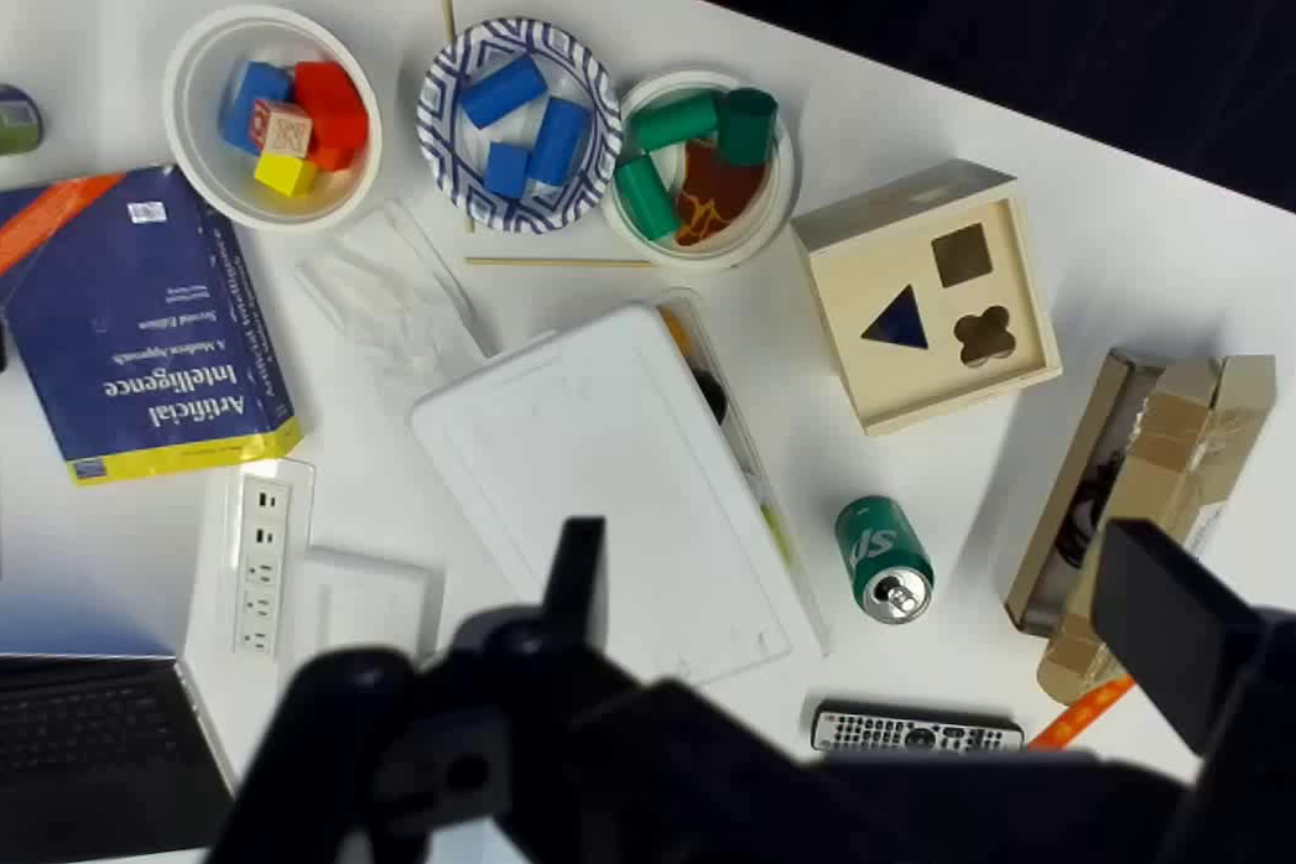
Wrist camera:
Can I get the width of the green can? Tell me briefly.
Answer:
Around 6.6 centimeters across.
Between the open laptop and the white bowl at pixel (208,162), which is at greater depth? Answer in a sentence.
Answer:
The open laptop lies farther out.
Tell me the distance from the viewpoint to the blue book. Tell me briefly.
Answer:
Approximately 71.7 centimeters.
